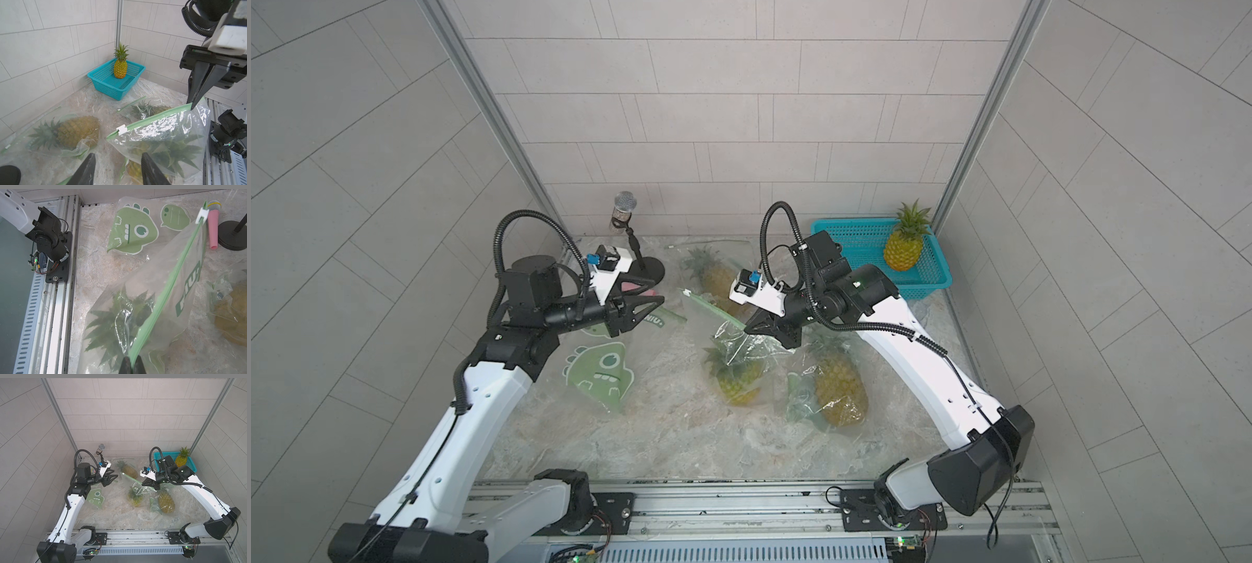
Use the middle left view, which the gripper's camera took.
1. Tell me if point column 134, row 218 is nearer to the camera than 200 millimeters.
No
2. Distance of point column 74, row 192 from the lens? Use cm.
About 65.5 centimeters
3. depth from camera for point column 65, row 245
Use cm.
About 52.8 centimeters
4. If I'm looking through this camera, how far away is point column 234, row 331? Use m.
About 0.266 meters
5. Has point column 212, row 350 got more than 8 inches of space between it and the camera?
Yes
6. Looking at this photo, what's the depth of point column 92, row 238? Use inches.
About 21.4 inches
